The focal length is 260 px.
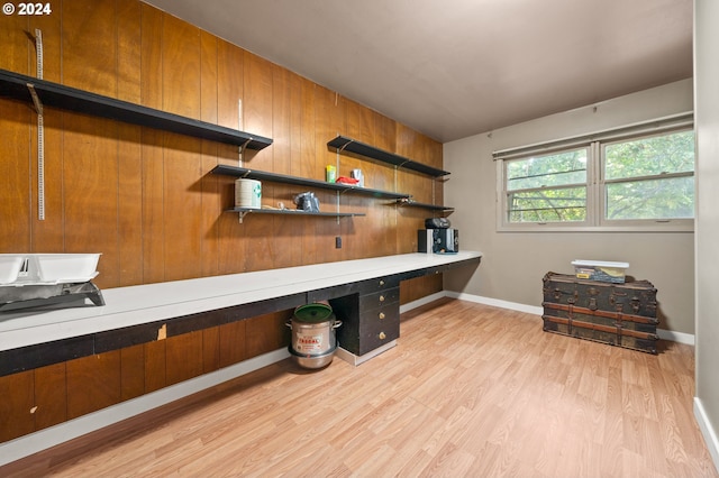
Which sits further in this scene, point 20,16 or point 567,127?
point 567,127

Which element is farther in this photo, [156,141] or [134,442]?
[156,141]

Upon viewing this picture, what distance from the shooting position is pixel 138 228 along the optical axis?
5.17 ft

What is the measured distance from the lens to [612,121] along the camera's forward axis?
2.80 meters

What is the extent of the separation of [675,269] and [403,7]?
135 inches

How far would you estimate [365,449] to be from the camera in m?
1.30

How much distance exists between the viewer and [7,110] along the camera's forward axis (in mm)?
1261

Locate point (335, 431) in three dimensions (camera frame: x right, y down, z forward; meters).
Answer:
(-0.13, 1.06, 1.42)

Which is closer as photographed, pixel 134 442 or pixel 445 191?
pixel 134 442

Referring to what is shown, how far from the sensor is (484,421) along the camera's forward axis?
1.49 m

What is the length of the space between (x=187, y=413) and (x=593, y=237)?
161 inches

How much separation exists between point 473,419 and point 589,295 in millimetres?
1986

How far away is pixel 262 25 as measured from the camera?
1773 mm

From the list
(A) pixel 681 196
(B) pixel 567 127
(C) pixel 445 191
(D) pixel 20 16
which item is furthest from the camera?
(C) pixel 445 191

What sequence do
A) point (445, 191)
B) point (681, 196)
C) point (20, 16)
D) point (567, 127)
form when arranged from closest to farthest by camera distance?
point (20, 16)
point (681, 196)
point (567, 127)
point (445, 191)

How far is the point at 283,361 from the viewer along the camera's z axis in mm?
2162

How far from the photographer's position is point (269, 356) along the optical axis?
210 cm

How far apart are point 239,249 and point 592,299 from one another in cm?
329

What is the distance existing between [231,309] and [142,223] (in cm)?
85

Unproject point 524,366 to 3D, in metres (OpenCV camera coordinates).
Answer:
(1.32, 1.02, 2.07)

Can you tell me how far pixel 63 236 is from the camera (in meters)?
1.37

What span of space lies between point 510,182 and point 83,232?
427 centimetres

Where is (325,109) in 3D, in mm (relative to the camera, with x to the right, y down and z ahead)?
(-339, -1284, 2561)
